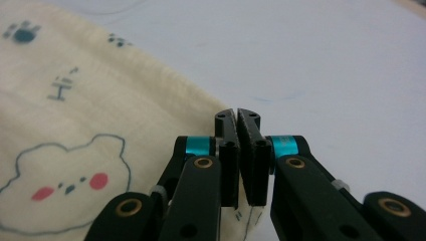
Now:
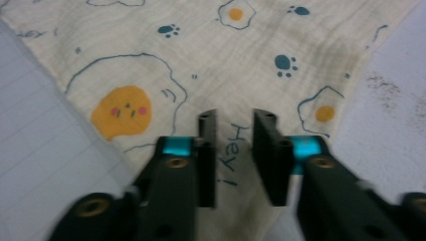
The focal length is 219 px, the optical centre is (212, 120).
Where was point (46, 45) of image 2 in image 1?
out of view
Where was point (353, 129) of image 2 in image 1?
out of view
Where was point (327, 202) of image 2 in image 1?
on the gripper
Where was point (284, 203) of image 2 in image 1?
on the gripper
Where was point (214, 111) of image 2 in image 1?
moved
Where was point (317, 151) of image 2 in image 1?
on the gripper
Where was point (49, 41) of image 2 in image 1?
out of view
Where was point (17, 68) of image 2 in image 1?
out of view
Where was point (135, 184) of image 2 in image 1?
on the gripper
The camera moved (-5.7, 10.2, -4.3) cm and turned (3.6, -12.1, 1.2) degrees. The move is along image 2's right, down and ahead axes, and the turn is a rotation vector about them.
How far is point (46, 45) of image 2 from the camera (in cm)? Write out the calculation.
In image 1: out of view, so can't triangulate
Depth by eye ≈ 15.5 cm
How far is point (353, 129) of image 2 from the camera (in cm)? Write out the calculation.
In image 1: out of view, so can't triangulate
Depth by eye ≈ 11.4 cm
